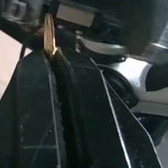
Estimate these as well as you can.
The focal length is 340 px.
farthest of the spot at pixel 74,132 and the spot at pixel 121,76 = spot at pixel 121,76
closer to viewer the spot at pixel 89,106 vs the spot at pixel 131,94 = spot at pixel 89,106
range to the spot at pixel 156,3 (cm) = 15.5
